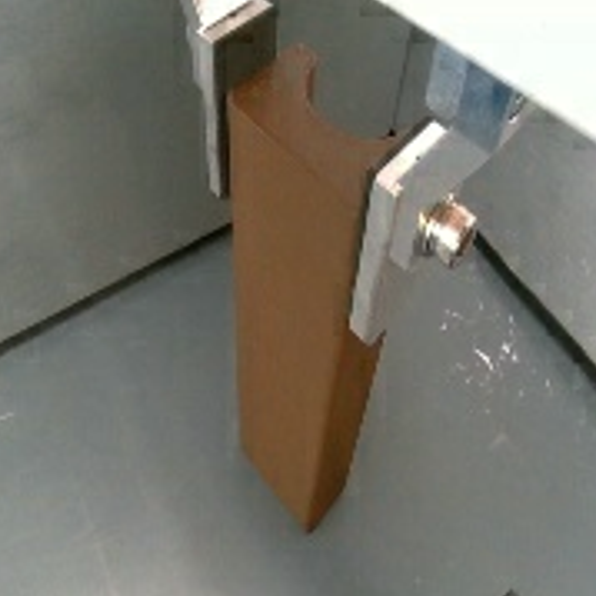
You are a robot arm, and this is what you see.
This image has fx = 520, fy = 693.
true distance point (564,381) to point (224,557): 7.7 inches
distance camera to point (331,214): 5.1 inches
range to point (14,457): 9.4 inches
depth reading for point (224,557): 8.9 inches
